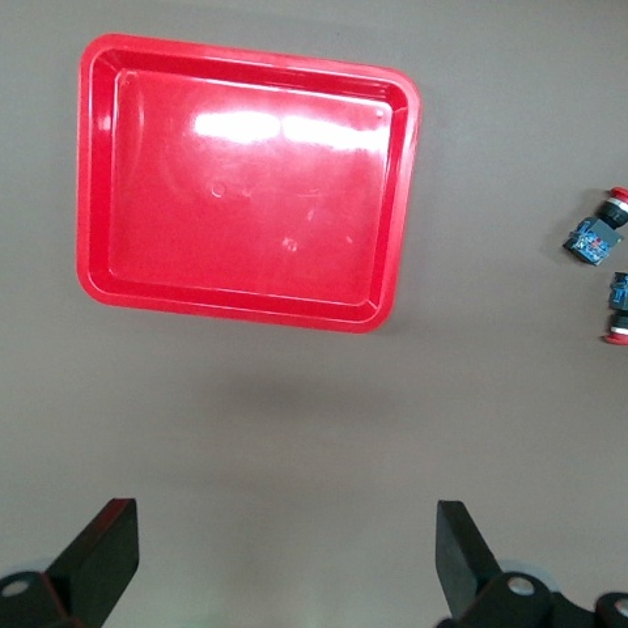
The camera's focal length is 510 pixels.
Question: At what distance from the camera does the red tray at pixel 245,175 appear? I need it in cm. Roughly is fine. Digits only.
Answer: 53

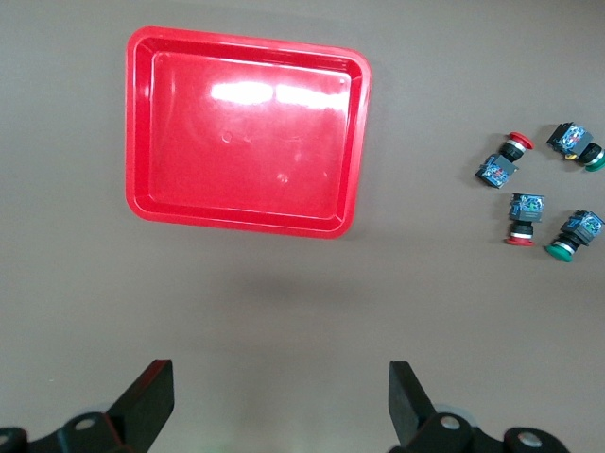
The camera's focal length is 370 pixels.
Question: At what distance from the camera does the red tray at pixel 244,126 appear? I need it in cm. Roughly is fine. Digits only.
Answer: 53

